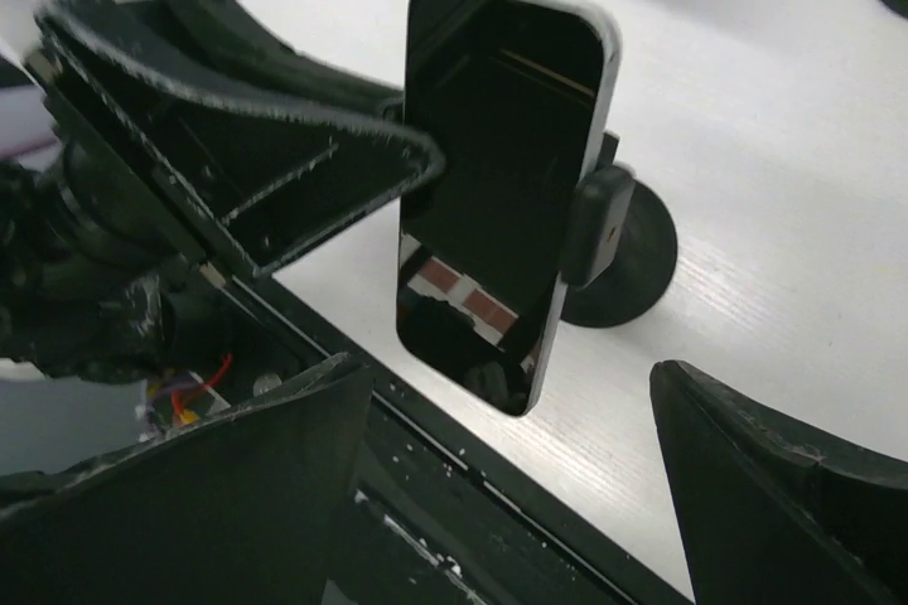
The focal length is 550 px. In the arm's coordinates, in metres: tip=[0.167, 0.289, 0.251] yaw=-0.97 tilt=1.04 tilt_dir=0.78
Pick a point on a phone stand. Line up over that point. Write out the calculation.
Phone stand: pixel (617, 293)
Going straight down, the gripper lands at: (546, 368)
Offset right in the image ≈ 0.001 m
Offset up in the image ≈ 0.055 m
Image right, in the arm's axes = (cos(yaw), sin(yaw)) = (cos(-0.97), sin(-0.97)) = (0.565, -0.825)
Image up, in the arm's axes = (-sin(yaw), cos(yaw)) = (0.825, 0.565)
Move = offset right × image right + offset up × image up = 0.001 × (0.565, -0.825) + 0.055 × (0.825, 0.565) = (0.046, 0.030) m
Goal = tip + move = (0.167, 0.289) + (0.046, 0.030) = (0.213, 0.319) m
Length of the move = √(0.046² + 0.030²) = 0.055 m
Lined up before moving (within 0.02 m)? 0.055 ≥ 0.02, so no
